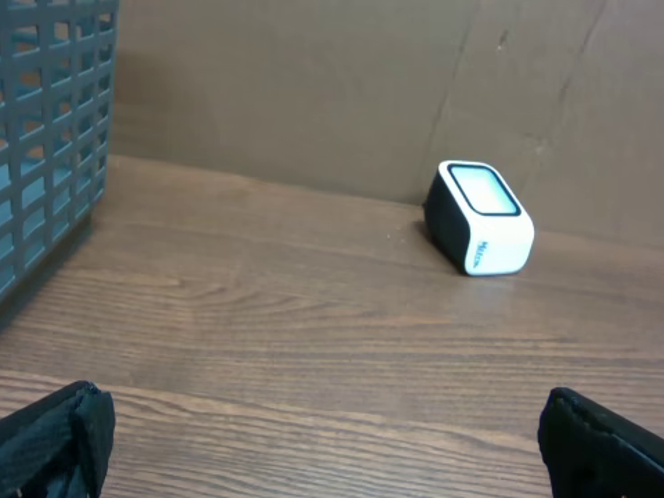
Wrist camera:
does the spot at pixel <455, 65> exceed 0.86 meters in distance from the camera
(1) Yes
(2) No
2
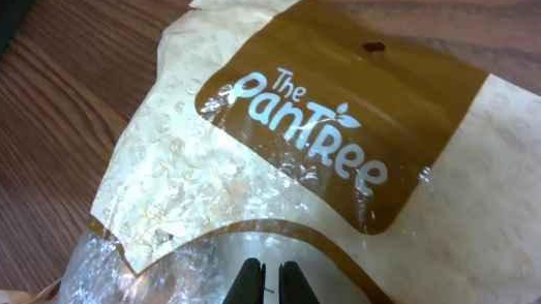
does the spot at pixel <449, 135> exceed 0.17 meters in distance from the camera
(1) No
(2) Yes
1
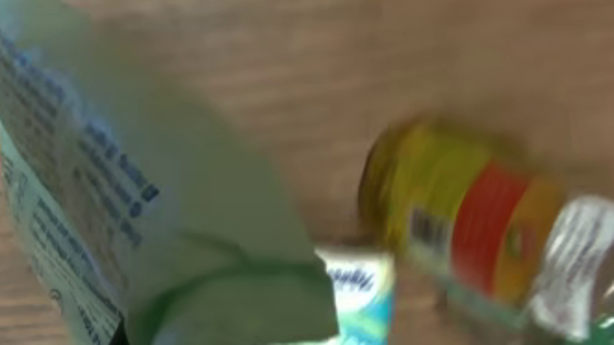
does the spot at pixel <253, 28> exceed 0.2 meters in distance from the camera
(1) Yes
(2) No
1
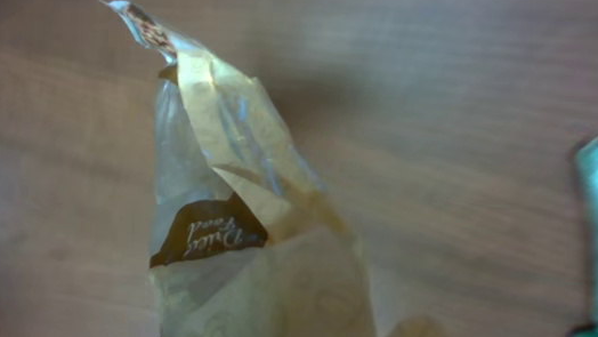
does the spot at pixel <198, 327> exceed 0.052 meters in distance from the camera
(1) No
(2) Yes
2
